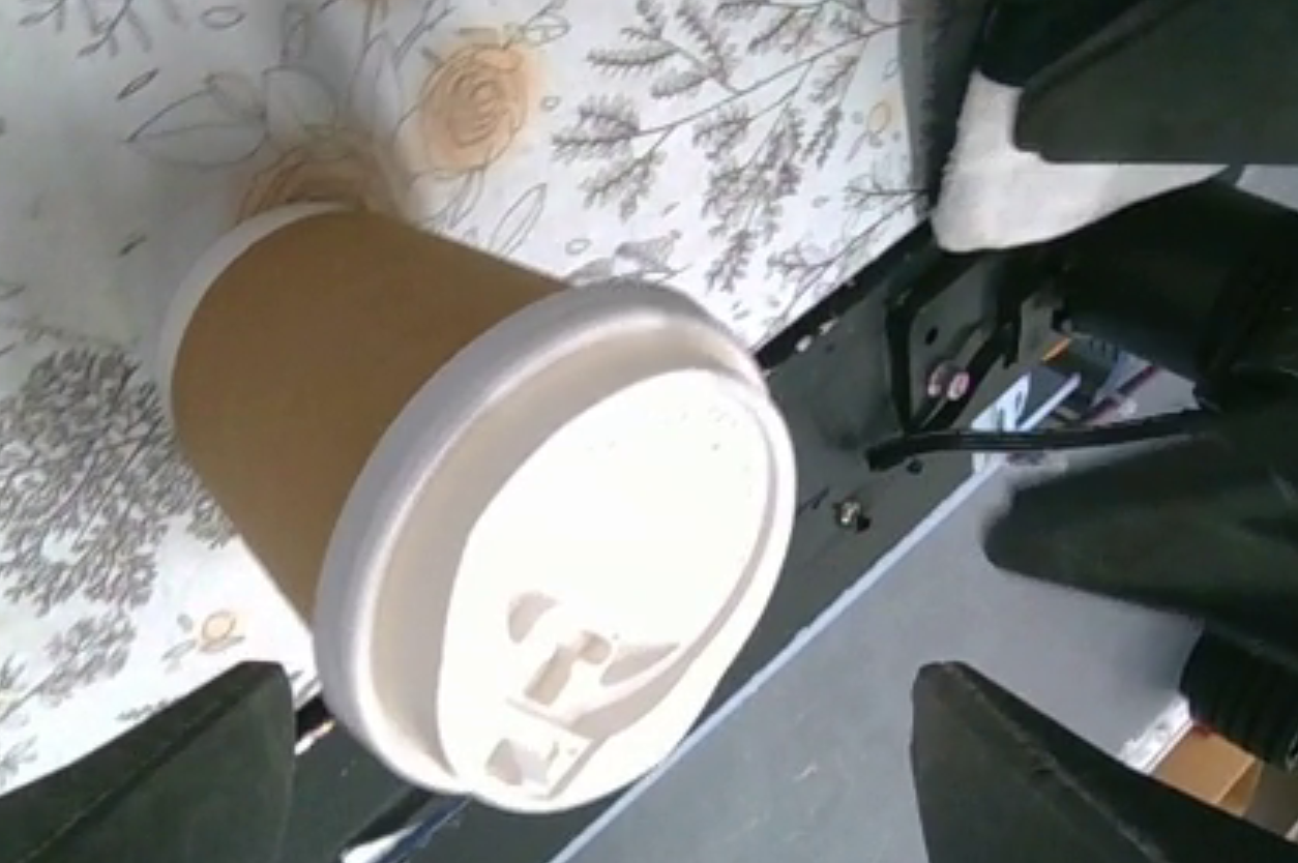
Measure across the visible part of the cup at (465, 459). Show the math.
Real span: about 8.0 cm
Endpoints: (388, 761), (516, 265)
Span in pixels = sqrt((516 - 388)^2 + (761 - 265)^2) = 512 px
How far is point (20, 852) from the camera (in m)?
0.089
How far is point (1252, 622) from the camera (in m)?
0.167
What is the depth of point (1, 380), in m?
0.235
